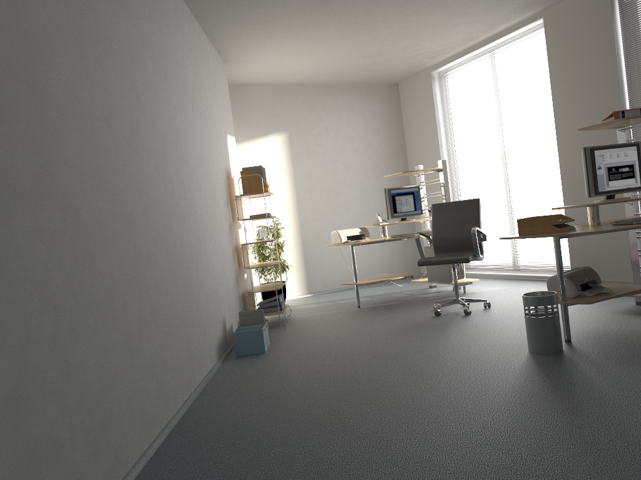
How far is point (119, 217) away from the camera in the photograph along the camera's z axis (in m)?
2.64

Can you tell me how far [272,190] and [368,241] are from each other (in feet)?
6.98

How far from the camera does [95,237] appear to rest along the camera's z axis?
2.35 m

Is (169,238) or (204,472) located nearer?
(204,472)

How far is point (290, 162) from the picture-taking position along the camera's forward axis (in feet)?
25.5

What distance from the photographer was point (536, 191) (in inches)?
263

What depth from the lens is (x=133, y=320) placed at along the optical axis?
266cm

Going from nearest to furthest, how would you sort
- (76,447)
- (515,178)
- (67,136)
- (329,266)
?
(76,447) < (67,136) < (515,178) < (329,266)

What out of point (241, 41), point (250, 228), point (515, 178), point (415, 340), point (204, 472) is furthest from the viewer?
point (250, 228)

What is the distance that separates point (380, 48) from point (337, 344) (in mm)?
3865

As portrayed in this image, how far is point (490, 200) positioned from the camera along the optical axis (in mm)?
7386

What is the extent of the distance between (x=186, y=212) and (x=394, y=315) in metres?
2.48

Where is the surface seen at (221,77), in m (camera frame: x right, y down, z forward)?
(-1.10, -1.81, 6.18)

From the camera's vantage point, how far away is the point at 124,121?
9.45 feet

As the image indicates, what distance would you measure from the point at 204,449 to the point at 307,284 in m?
5.24

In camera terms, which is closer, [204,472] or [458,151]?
[204,472]

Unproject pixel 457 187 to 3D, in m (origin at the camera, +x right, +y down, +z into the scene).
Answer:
(1.95, -0.74, 7.91)

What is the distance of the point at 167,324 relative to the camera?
3.17 m

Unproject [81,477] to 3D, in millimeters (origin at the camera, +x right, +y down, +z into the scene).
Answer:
(-853, 848, 1977)

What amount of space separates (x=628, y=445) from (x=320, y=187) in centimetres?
615

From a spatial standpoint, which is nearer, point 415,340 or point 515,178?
point 415,340

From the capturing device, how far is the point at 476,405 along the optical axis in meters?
2.74

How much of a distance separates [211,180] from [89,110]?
2.48 meters
